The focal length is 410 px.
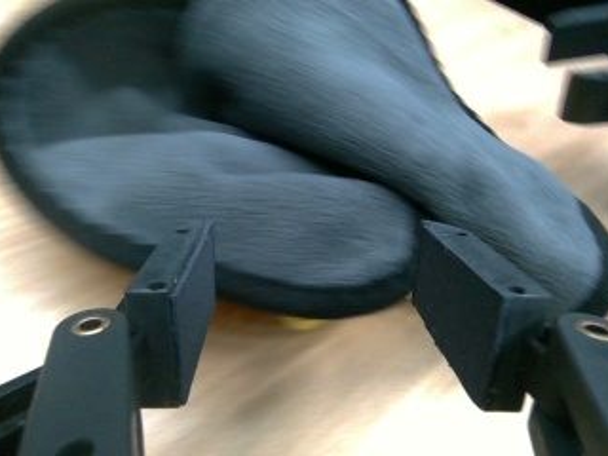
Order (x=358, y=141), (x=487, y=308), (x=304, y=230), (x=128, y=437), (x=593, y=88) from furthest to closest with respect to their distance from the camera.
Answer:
(x=593, y=88), (x=358, y=141), (x=304, y=230), (x=487, y=308), (x=128, y=437)

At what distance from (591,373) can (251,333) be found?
10.7 centimetres

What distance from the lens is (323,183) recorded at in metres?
0.116

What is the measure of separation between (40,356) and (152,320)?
0.085 m

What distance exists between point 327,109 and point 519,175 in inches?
2.78

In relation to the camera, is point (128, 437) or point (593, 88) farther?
point (593, 88)

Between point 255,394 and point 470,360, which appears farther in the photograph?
point 255,394

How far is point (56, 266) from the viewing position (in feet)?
0.463

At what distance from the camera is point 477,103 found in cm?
28.8

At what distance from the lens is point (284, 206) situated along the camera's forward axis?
0.107 metres

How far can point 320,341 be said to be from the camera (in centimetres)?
15.0

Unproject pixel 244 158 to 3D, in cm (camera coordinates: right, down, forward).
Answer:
(-1.7, -2.0, 11.6)

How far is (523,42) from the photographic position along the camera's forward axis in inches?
15.12

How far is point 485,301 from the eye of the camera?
0.073 metres

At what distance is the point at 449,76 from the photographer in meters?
0.306

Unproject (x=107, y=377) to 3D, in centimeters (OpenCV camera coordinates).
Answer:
(-2.6, 2.0, 5.3)

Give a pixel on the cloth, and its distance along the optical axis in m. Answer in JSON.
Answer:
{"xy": [301, 179], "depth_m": 0.114}

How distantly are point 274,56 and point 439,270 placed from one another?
8.6 cm
